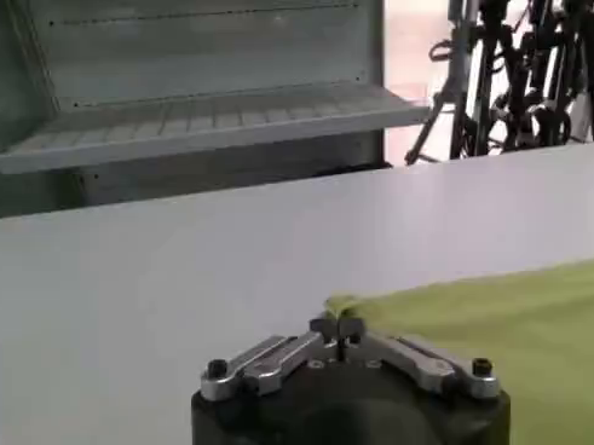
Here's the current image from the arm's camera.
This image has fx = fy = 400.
the point at (486, 284) depth:
0.242 m
camera range to the point at (178, 310):
0.245 m
the point at (246, 52) farther than the point at (151, 351) by:
0.889 m
farther from viewpoint the point at (507, 206) vs the point at (121, 62):
the point at (121, 62)
distance from camera to the point at (364, 71):
1.190 m
Distance (the point at (507, 206), the point at (486, 284)):
0.121 m
